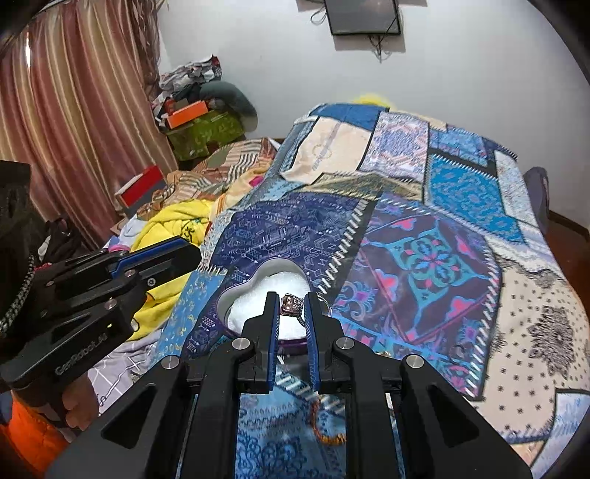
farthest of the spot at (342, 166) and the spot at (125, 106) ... The spot at (125, 106).
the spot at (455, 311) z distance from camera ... 18.7 cm.
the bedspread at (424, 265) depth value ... 22.2 cm.
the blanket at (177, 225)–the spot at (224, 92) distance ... 127.1 cm.
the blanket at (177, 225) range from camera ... 48.7 cm.
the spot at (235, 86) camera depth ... 129.2 cm.
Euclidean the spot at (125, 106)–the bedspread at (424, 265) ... 200.0 cm.
